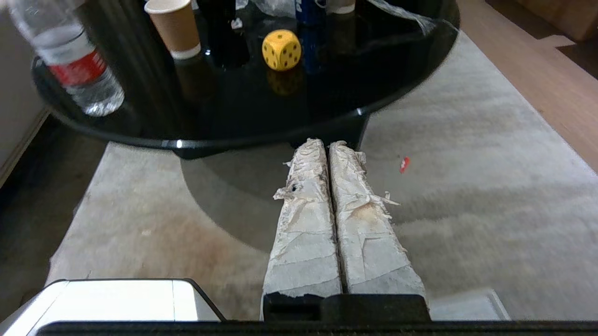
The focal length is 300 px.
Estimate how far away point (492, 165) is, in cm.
86.0
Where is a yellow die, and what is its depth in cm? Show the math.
Pixel: (281, 47)
Endpoints: (281, 29), (281, 70)
Size in the image = 70 − 29 = 41 px
Physical size ≈ 6.7 cm
Distance = focal length × physical size / size in the image = 300 × 6.7 / 41 = 49.0 cm
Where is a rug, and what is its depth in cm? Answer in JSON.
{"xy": [495, 190], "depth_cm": 80.7}
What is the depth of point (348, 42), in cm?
56.3
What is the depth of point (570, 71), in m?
1.122
